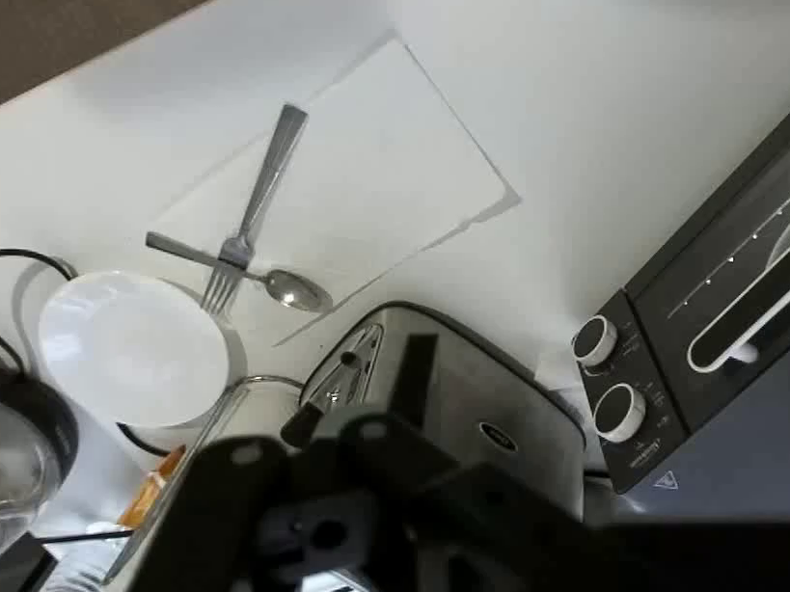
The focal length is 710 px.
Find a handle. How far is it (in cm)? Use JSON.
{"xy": [290, 122], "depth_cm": 58.2}
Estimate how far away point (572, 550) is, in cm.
8.2
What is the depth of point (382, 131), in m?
0.583
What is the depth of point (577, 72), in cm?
55.6
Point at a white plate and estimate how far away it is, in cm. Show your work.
Pixel: (132, 341)
Edges: (39, 326), (227, 372)
Span in pixels = √((227 - 39)² + (372 - 326)²) = 194 px
Physical span ≈ 17.6 cm
Depth = focal length × physical span / span in pixels = 710 × 17.6 / 194 = 64.4 cm
